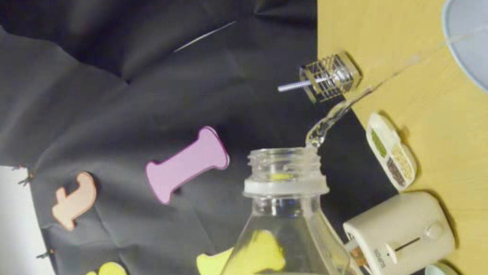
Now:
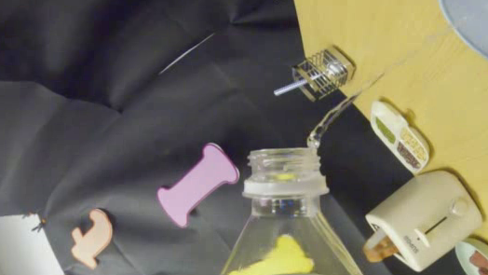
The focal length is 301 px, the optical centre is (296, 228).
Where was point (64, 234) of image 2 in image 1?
[48, 192]
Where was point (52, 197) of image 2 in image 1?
[44, 154]
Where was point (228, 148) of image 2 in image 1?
[224, 134]
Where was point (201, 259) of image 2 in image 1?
[176, 238]
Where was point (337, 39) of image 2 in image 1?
[350, 46]
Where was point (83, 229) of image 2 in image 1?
[67, 190]
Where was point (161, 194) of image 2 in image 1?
[150, 168]
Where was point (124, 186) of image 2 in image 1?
[115, 155]
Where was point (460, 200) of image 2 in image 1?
[436, 224]
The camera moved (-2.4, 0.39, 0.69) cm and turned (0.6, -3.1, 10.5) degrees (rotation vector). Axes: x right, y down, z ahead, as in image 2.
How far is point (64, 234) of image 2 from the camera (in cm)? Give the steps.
In image 1: (48, 192)
Lens distortion: too large to triangulate
Depth by eye: about 100.4 cm
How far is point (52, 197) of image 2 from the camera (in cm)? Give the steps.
In image 1: (44, 154)
Lens distortion: too large to triangulate
Depth by eye: about 96.7 cm
